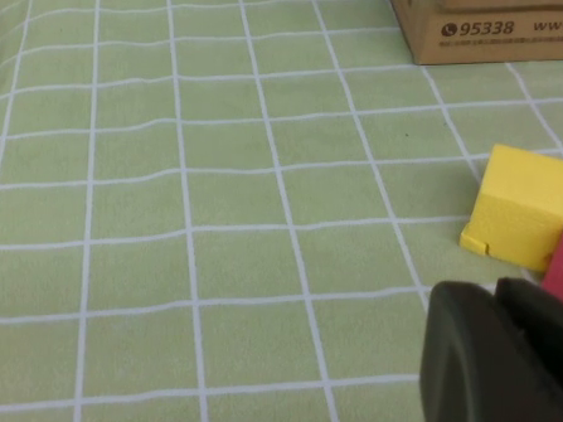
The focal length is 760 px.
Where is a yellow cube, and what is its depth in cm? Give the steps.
Pixel: (520, 216)
Endpoints: (503, 258), (538, 154)
Size in pixels = √((538 - 503)² + (258 - 154)²) = 110 px
Real size ≈ 4.9 cm
Depth = focal length · real size / size in pixels = 760 · 4.9 / 110 = 33.9 cm
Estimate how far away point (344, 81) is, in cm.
45.2
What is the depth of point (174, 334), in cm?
32.3
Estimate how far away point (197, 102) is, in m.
0.443
